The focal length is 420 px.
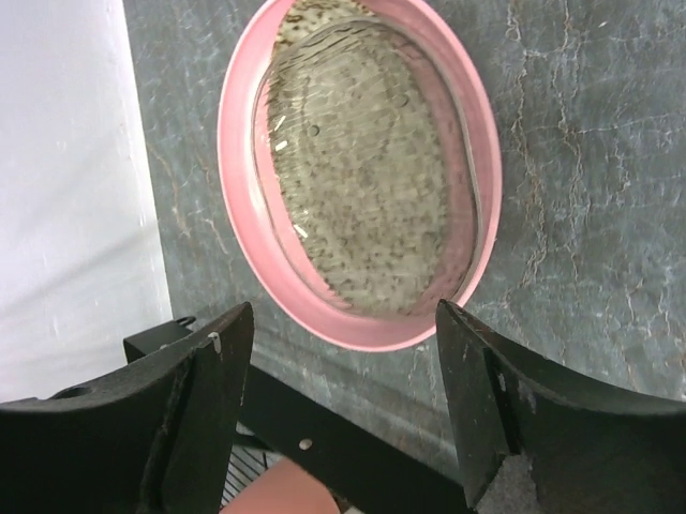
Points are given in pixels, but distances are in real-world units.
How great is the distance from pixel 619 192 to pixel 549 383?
0.403ft

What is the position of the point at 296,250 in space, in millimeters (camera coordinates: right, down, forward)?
(-35, -6, 276)

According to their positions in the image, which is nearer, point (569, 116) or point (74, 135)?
point (569, 116)

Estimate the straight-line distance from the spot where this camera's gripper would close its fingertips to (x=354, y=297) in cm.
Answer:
10.8

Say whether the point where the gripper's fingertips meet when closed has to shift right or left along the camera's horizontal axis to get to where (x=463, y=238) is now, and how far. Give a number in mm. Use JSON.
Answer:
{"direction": "right", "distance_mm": 54}

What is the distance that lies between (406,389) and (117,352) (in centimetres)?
37.4

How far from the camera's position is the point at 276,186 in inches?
10.49

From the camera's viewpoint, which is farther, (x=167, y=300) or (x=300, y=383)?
(x=167, y=300)

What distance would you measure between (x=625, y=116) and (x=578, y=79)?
0.023 meters

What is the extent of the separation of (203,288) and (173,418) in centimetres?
35.8

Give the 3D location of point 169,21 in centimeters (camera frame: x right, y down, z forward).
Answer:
(-14.3, -18.9, 33.2)

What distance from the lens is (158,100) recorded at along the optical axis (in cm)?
37.7

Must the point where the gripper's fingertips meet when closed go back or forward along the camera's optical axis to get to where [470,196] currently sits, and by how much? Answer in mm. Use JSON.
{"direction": "forward", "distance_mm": 33}

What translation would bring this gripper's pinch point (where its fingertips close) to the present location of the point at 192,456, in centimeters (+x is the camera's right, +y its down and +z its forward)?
(-3.2, 2.4, -5.9)

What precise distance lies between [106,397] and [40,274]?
42.9 centimetres

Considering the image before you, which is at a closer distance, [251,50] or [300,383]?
[251,50]

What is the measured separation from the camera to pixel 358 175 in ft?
0.768

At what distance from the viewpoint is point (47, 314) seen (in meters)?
0.420

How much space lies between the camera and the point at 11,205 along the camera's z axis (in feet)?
1.237

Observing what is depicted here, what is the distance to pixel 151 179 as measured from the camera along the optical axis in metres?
0.429

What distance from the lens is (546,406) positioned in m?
0.065

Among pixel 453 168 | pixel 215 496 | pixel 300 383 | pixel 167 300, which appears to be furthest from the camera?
pixel 167 300

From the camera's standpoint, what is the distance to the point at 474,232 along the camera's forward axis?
0.183 metres

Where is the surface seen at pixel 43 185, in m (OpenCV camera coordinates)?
(-0.288, -0.069, 0.392)

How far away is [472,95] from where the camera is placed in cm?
16.3

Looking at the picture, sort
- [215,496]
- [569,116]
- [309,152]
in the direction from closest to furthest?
[215,496], [569,116], [309,152]

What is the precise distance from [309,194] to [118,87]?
28.8cm
